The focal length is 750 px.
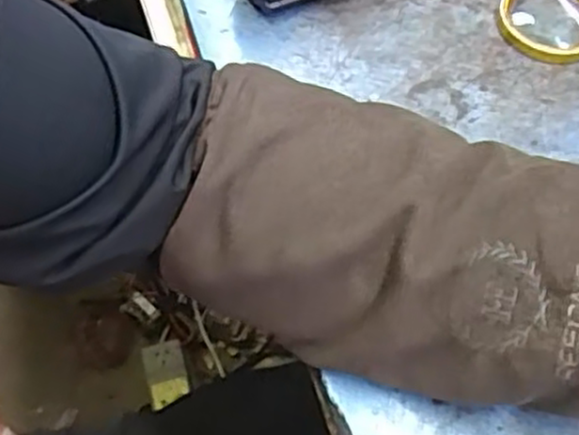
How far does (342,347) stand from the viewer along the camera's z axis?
1.124 feet

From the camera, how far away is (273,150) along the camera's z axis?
1.077ft

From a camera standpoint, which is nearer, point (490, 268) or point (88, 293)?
point (490, 268)

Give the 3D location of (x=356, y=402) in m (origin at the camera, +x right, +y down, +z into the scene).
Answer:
(0.031, 0.084, 0.354)

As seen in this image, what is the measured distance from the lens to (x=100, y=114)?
1.028ft

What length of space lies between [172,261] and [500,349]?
0.484 ft

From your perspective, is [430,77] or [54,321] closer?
[430,77]

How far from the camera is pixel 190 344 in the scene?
1.210 metres

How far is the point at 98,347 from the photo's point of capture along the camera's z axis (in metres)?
1.242

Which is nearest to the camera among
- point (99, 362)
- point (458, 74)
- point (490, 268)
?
point (490, 268)

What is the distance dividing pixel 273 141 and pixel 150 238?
0.228 ft

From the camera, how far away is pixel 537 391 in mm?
318

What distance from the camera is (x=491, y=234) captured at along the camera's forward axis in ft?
1.013

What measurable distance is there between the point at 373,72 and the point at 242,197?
6.94 inches

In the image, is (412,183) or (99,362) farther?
(99,362)

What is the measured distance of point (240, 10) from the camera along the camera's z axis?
0.492 m

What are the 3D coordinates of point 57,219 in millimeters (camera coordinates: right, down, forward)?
(-95, 0, 320)

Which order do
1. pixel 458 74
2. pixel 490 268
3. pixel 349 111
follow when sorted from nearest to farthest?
pixel 490 268, pixel 349 111, pixel 458 74

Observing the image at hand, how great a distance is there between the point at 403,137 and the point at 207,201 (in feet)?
0.295

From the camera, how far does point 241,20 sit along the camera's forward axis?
48.8 cm

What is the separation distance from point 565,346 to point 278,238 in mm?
125

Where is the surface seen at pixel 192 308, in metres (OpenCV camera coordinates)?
(-0.148, 0.138, 1.198)

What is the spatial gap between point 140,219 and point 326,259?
0.268 feet
